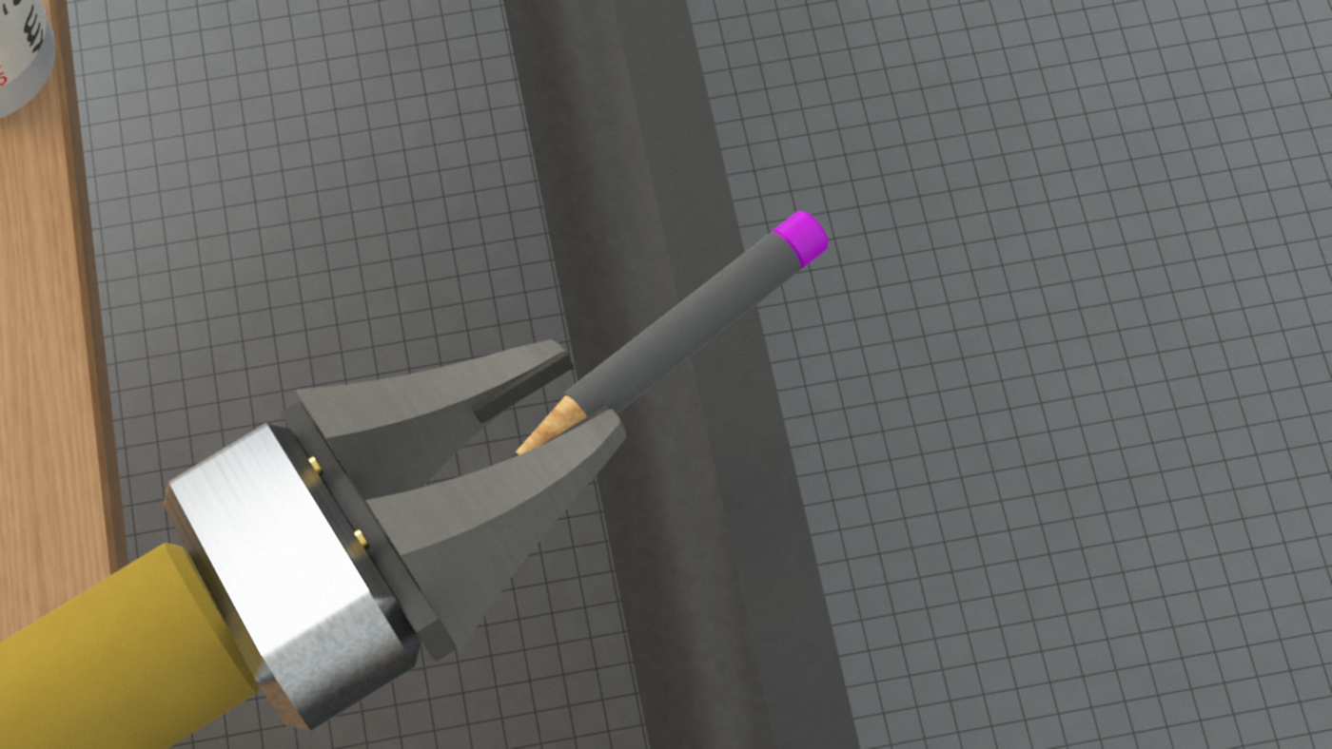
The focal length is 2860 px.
Give me the range from the camera to the marker at column 688, row 325.
Answer: Approximately 67.9 cm
I'm trying to tell which is farther from the camera, the spot at pixel column 725, row 247 or the spot at pixel column 316, row 726.
Answer: The spot at pixel column 725, row 247
Would you say the spot at pixel column 390, row 430 lies more than 200 cm from where the camera is? Return a boolean.
Answer: False
distance from camera to the spot at pixel column 50, row 704?
Answer: Approximately 64.4 cm
Measure how far the marker at column 688, row 325 and the spot at pixel column 1243, row 734 are from each other.
Answer: Approximately 83.6 cm
Compute the depth of the spot at pixel column 462, row 145 in camera coordinates.
Answer: Approximately 161.2 cm
Does the spot at pixel column 371, row 485 appear closer to the camera than the spot at pixel column 1243, row 734 in this picture? Return a boolean.
Answer: True
Measure the spot at pixel column 390, row 430 to the spot at pixel column 50, row 704, straight line.
Answer: Approximately 10.3 cm
